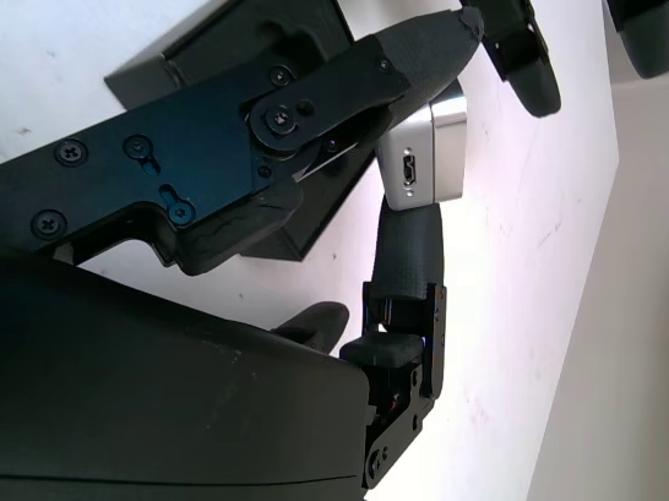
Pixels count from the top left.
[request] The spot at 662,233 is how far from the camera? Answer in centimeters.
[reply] approximately 100.1 cm
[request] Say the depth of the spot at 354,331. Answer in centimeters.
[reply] approximately 27.9 cm
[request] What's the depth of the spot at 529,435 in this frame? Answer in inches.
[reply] approximately 22.7 in
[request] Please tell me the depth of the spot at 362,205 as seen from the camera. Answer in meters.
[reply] approximately 0.281 m
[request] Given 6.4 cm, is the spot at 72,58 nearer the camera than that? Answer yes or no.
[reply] no
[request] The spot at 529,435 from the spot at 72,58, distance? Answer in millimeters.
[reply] approximately 601 mm
